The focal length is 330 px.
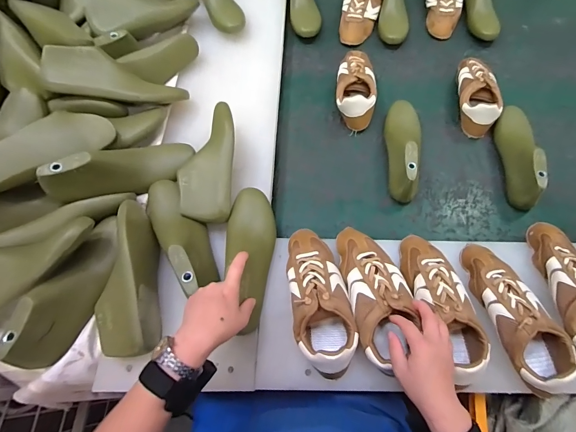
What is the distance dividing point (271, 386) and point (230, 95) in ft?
1.953

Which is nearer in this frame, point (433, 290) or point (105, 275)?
point (433, 290)

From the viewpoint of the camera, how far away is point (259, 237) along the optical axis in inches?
21.99

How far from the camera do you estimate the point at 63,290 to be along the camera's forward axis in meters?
0.517

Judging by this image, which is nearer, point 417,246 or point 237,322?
point 237,322

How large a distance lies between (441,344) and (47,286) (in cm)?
55.6

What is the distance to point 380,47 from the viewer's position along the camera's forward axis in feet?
2.779

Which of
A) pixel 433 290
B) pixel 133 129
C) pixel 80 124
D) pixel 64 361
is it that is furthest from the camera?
pixel 133 129

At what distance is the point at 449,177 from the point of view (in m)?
0.667

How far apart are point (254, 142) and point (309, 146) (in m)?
0.126

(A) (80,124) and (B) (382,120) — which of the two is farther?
(B) (382,120)

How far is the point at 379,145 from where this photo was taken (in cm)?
71.4

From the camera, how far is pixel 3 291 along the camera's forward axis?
515 mm

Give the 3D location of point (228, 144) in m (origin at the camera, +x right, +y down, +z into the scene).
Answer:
(-0.105, -0.131, 0.612)

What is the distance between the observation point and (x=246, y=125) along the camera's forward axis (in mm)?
698

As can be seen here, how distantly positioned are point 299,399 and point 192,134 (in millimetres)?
548

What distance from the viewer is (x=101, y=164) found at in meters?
0.577

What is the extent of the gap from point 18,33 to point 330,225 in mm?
723

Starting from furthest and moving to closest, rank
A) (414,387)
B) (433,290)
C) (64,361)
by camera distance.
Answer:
1. (64,361)
2. (433,290)
3. (414,387)

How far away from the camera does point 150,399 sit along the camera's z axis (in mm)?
372

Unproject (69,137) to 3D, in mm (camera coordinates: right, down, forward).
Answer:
(-359, -130, 584)

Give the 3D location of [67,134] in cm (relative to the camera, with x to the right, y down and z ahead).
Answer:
(-36.0, -13.5, 58.0)

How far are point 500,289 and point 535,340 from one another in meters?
0.106
